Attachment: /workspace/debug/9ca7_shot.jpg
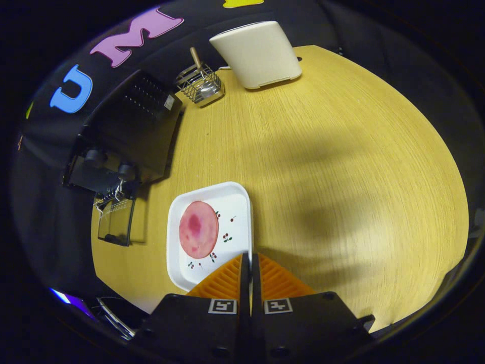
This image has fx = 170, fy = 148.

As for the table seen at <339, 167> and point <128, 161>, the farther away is point <128, 161>.
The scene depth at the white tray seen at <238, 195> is 0.200m.
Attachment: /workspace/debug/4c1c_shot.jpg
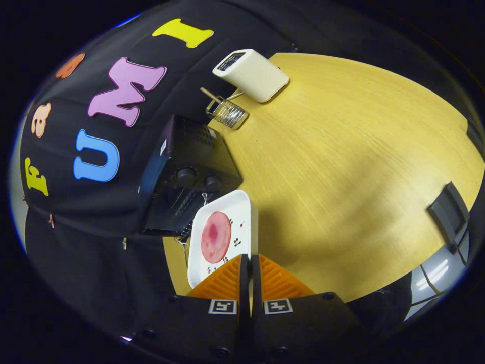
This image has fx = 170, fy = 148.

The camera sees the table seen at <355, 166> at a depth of 0.221m.
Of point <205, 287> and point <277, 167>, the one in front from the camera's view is point <205, 287>.
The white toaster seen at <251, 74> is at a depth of 0.314m.
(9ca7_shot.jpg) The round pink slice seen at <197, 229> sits 0.207m from the camera.
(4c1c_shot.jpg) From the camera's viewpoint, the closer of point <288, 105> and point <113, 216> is point <288, 105>.
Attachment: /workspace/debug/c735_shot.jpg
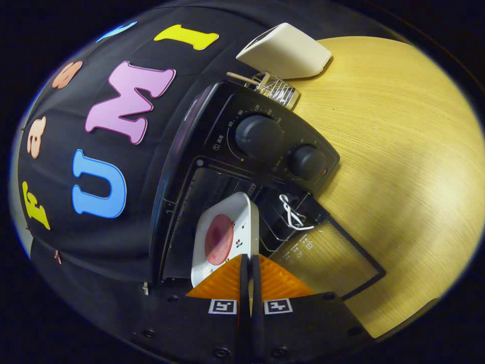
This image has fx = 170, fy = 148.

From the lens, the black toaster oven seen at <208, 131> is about 0.111m away.
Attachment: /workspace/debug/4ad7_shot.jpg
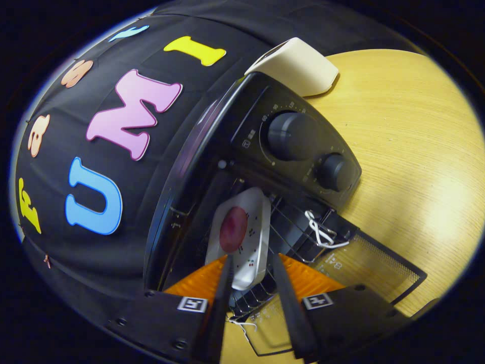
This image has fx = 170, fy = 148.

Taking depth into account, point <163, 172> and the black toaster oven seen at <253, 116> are 0.586m apart.
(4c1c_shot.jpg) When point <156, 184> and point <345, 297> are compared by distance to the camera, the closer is point <345, 297>.
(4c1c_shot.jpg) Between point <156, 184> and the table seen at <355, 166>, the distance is 0.364m.
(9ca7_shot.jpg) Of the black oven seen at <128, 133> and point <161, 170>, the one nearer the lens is the black oven seen at <128, 133>.
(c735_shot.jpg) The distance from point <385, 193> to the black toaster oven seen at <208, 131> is 0.199m.
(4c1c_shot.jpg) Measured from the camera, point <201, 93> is 0.661m away.
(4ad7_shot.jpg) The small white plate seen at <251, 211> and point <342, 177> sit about 0.127m from each other.
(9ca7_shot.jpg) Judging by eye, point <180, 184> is 0.276m from the camera.
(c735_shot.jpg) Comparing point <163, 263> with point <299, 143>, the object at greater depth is point <163, 263>.
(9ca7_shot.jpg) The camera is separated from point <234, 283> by 0.094m.
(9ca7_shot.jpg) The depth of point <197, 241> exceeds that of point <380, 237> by 0.078m.
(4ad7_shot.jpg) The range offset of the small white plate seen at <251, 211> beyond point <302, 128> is 0.117m.
